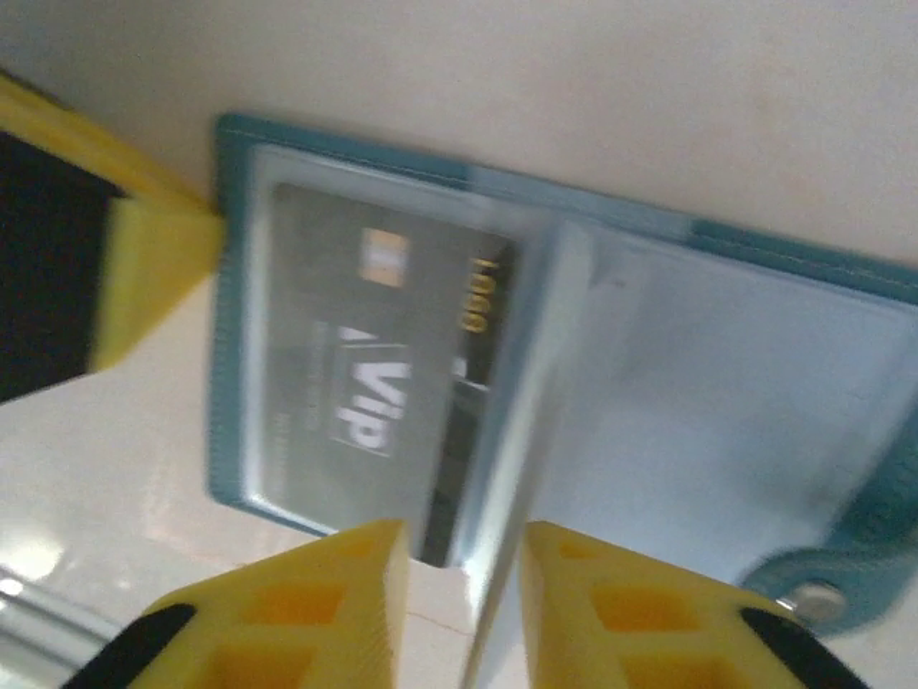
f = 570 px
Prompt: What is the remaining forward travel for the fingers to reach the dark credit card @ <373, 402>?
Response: The dark credit card @ <373, 402> is 5.0 cm ahead.

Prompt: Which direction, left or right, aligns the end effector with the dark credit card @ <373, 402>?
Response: My answer: left.

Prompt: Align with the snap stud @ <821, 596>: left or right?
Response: Confirmed: right.

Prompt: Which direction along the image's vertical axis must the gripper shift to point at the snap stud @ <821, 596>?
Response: Down, in its own frame.

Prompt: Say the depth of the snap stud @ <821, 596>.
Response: Maybe 10.4 cm.

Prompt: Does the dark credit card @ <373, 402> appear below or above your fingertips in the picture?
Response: The dark credit card @ <373, 402> appears above the fingertips in the picture.

